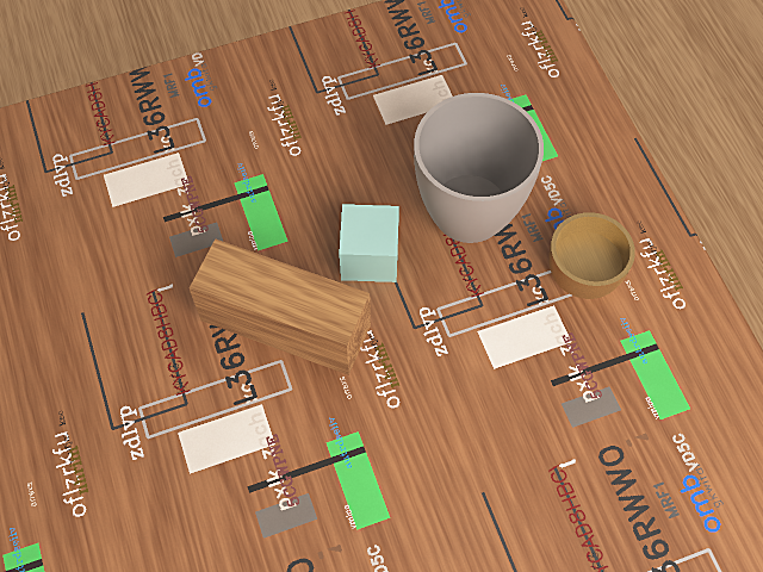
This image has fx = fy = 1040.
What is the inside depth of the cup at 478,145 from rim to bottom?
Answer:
59 mm
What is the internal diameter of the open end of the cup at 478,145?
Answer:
61 mm
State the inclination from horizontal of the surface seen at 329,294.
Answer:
0 deg
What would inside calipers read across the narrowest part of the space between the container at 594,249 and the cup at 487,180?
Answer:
22 mm
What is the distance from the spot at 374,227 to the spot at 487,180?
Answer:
80 mm
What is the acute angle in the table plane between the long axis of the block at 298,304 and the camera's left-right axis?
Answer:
21 deg
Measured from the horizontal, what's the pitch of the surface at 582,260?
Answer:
0 deg
